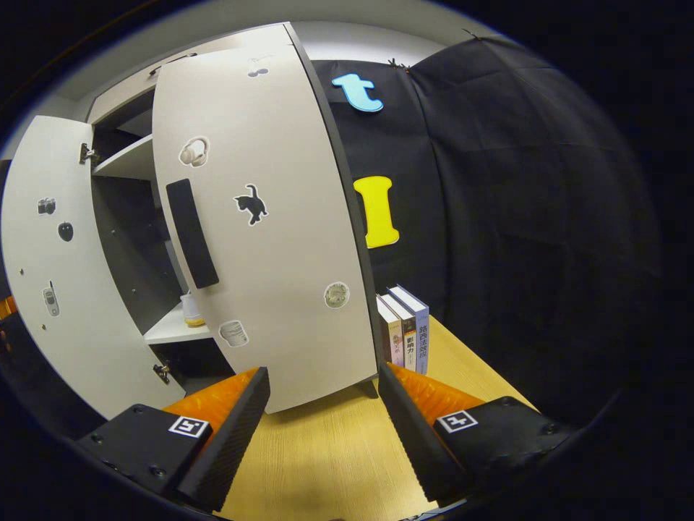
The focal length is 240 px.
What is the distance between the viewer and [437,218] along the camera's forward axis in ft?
3.094

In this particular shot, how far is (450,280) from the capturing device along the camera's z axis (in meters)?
1.024

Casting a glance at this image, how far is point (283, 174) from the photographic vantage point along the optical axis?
0.296 metres

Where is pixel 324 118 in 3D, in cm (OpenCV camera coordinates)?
(-2.7, -25.1, 29.5)

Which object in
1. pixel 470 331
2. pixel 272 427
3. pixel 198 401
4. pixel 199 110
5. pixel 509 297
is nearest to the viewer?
pixel 198 401

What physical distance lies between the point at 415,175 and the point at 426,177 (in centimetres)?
5.9

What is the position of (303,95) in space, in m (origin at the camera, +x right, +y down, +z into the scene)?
(-0.056, -0.300, 0.273)

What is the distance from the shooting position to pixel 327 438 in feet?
1.213

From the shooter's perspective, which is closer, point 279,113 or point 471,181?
point 279,113

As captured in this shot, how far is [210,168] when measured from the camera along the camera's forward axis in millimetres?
253

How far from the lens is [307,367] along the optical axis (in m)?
0.372

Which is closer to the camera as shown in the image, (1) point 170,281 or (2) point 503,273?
(1) point 170,281

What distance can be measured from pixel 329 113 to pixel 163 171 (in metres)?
0.268

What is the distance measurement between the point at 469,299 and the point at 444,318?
20.9cm

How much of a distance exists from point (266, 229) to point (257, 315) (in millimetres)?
145

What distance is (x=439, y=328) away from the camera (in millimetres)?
757

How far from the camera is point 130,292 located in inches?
13.23
